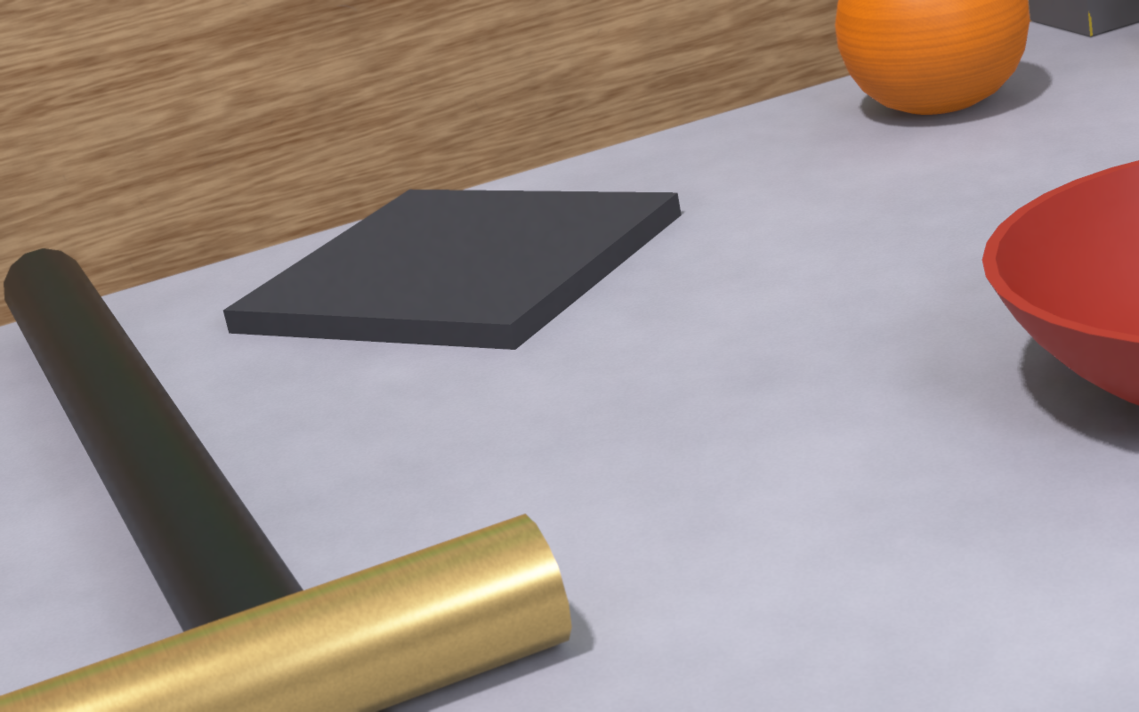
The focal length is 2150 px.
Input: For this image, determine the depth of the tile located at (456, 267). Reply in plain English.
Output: From where the picture was taken, the tile located at (456, 267) is about 0.620m away.
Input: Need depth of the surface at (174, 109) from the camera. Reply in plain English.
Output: The distance from the camera to the surface at (174, 109) is 1.018m.
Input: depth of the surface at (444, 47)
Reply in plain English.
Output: The surface at (444, 47) lies at roughly 1.059m from the camera.
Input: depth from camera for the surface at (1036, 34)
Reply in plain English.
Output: The surface at (1036, 34) has a depth from the camera of 0.761m.
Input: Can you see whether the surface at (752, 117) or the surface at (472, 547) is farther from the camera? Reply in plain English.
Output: Depth comparison of the surface at (752, 117) and the surface at (472, 547): the farther is the surface at (752, 117).
